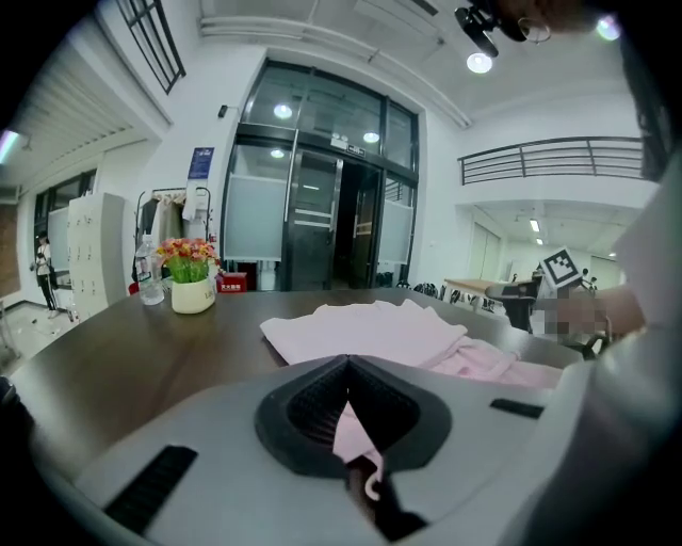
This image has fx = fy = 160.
Input: Which is the closer of the two, pixel x=392, y=179 or pixel x=275, y=315? Answer in JSON.
Output: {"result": "pixel x=275, y=315"}
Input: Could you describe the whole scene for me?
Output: A camera with a fisheye lens looks across a dark tabletop in a bright, high-ceilinged room. Fabric, a pot of colourful flowers and a clear bottle are on the table. Behind it are a dark-framed glass entrance, a clothes rack, pale lockers and a railed upper level.
Input: Find the depth of the garment at x=367, y=328. Measure in m. Answer in JSON.
Output: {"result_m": 0.35}
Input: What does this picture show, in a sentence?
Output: It shows a wide-angle view from a gripper over a dark table with a pale pink piece of cloth on it, in a bright white room with tall glass doors.
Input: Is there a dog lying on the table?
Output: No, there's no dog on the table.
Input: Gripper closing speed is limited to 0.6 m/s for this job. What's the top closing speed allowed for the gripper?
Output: The gripper's closing speed is limited to 0.6 m/s.
